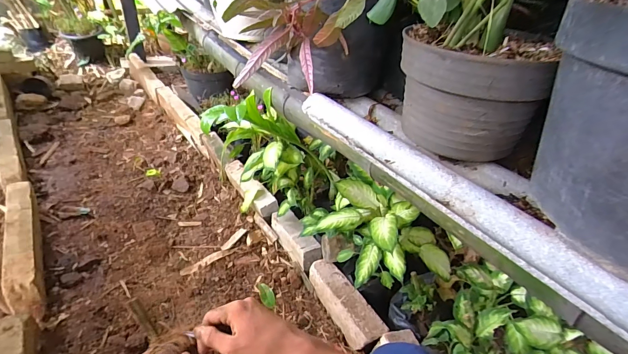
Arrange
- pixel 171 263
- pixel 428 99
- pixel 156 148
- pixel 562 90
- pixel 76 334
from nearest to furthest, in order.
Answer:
pixel 562 90 < pixel 428 99 < pixel 76 334 < pixel 171 263 < pixel 156 148

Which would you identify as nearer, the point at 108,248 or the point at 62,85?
the point at 108,248

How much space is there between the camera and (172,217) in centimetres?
139.7

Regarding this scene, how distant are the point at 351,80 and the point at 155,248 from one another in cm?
103.3

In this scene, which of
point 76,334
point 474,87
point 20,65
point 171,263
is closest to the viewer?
point 474,87

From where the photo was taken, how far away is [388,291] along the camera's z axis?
3.294ft

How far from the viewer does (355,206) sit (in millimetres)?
914

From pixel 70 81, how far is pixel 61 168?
0.88 meters

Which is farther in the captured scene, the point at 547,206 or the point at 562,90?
the point at 547,206

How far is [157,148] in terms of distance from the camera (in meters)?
1.74

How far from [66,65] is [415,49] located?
8.838ft

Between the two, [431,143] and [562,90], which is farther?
[431,143]

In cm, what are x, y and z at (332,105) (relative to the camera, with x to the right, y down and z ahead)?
(3.2, -12.5, 58.4)

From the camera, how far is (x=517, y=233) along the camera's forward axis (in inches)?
13.46

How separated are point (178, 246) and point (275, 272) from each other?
0.41 m

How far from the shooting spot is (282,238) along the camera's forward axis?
1227 mm

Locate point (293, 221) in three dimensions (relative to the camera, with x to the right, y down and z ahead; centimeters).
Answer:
(-7.5, 16.0, 120.2)

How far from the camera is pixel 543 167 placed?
1.098 feet

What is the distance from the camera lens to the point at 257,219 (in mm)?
1322

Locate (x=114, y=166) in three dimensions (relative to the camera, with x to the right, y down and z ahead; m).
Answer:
(-0.958, -0.048, 1.604)

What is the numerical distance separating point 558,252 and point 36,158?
204.8 cm

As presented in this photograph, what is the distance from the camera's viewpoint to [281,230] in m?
1.21

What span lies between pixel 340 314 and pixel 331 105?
26.11 inches
